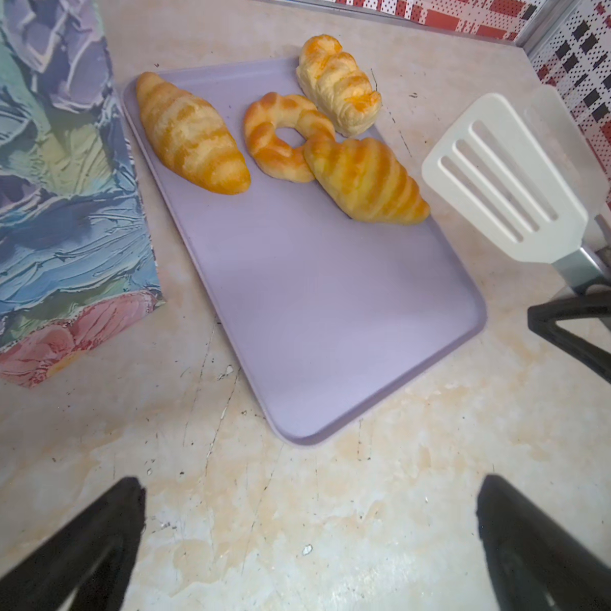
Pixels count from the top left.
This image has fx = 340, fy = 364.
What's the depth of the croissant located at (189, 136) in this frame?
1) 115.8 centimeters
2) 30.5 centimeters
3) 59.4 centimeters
2

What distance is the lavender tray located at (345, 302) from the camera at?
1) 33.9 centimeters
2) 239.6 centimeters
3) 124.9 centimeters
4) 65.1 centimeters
1

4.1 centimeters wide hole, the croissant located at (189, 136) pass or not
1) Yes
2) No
2

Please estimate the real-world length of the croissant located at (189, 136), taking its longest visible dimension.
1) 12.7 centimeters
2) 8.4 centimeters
1

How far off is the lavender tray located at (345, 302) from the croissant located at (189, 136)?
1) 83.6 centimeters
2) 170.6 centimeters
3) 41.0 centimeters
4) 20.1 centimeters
4

